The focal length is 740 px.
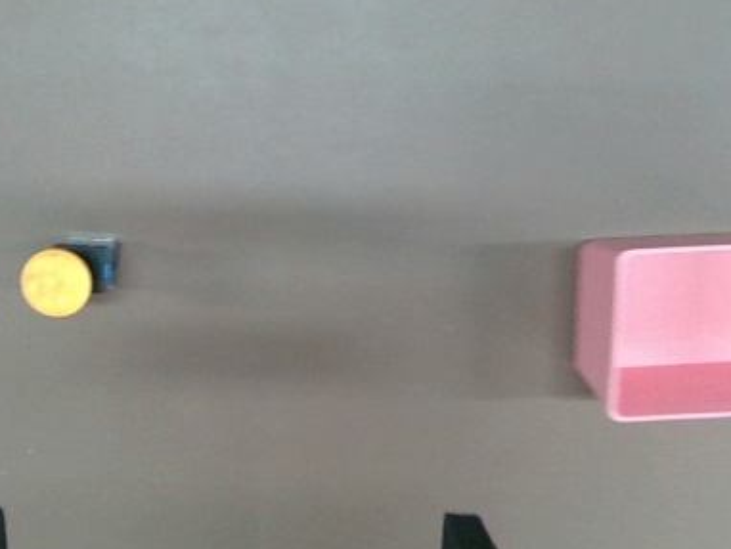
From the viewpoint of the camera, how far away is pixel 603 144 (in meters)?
0.509

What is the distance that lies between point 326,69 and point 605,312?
23.3 centimetres

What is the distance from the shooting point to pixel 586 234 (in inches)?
20.51

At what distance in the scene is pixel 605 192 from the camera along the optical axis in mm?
516

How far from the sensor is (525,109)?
0.496m

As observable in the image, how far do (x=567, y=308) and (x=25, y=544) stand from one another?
0.421 m

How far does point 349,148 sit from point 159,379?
0.667 feet

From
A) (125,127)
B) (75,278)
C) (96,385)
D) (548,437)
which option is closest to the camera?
(75,278)

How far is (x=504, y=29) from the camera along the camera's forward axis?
0.482 m

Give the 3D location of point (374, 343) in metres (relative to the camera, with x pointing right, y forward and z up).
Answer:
(0.005, 0.516, -0.047)

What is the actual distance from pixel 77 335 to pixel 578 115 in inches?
14.37

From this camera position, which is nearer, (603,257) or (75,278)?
(75,278)

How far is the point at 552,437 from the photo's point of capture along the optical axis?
0.551 meters

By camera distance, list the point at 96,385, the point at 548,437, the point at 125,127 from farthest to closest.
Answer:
1. the point at 548,437
2. the point at 96,385
3. the point at 125,127

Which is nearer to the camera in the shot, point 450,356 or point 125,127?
point 125,127

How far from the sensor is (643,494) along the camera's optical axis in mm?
572

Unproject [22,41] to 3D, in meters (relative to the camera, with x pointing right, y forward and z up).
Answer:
(-0.215, 0.439, 0.147)

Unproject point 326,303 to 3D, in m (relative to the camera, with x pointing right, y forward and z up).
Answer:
(-0.028, 0.505, -0.019)

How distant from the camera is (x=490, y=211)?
0.508 m

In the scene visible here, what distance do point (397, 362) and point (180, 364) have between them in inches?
5.88

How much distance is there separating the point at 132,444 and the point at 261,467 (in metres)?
0.092

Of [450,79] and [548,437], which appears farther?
[548,437]

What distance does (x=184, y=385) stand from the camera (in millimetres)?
503
